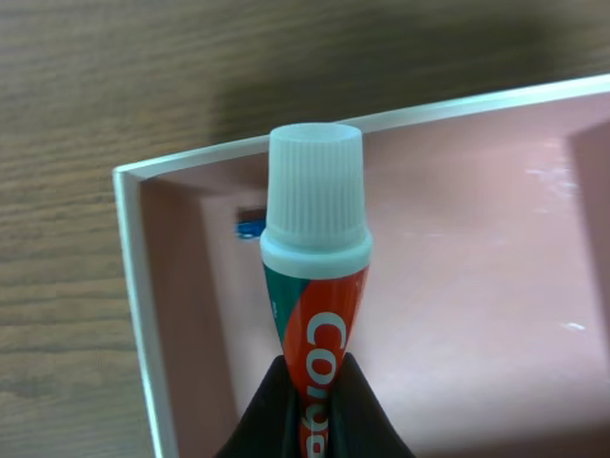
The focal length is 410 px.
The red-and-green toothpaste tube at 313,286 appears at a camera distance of 2.6 inches.
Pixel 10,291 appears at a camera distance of 8.3 inches.
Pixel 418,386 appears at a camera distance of 8.0 inches.
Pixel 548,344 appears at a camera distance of 7.9 inches.
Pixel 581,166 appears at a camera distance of 7.7 inches.
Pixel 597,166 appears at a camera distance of 7.2 inches.
